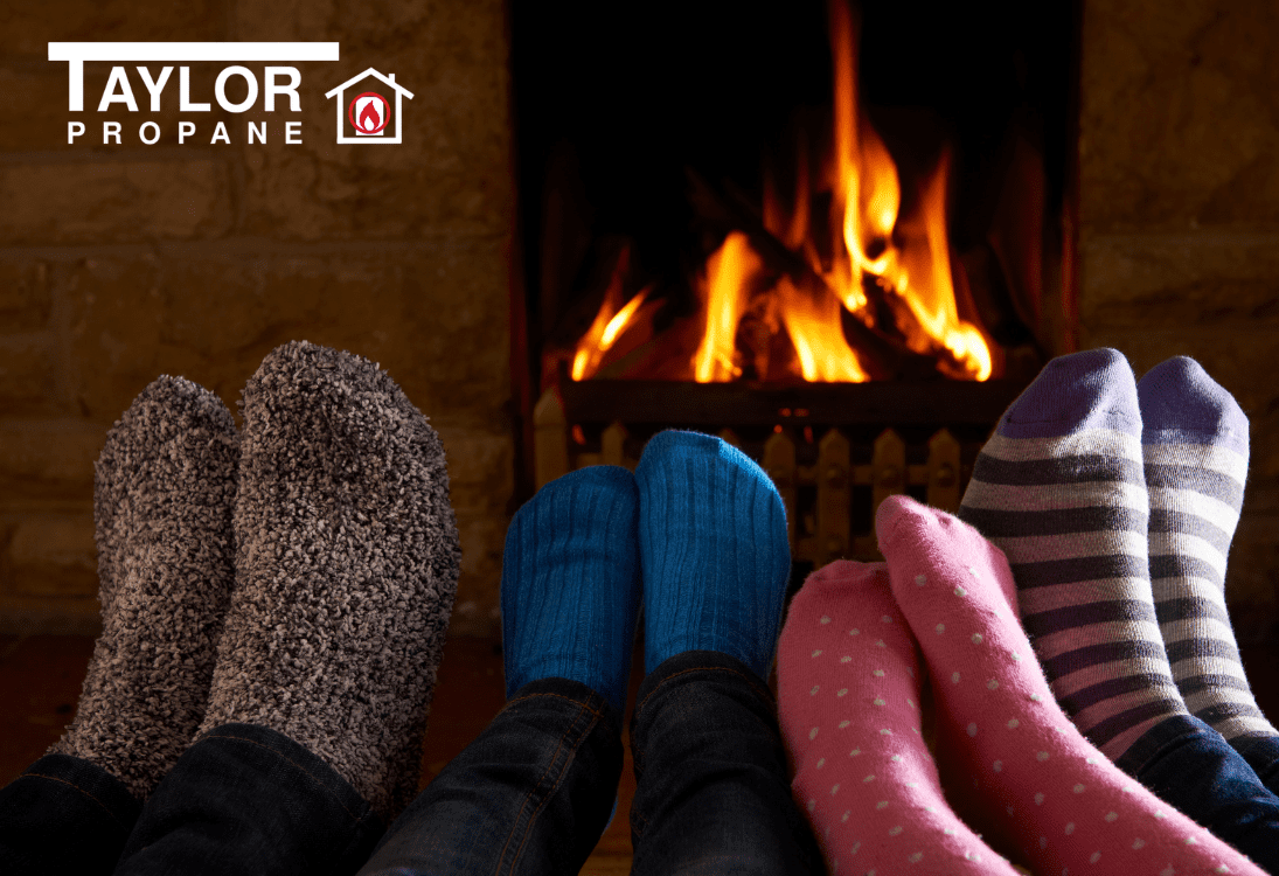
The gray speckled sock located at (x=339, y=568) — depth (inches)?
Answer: 26.6
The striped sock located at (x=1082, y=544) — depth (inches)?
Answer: 26.9
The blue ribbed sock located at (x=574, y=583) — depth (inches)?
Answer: 30.1
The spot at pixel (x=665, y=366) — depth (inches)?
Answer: 44.2
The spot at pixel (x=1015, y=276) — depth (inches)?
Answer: 44.4
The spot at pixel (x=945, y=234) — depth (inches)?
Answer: 43.9
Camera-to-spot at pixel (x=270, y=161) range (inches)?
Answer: 40.6
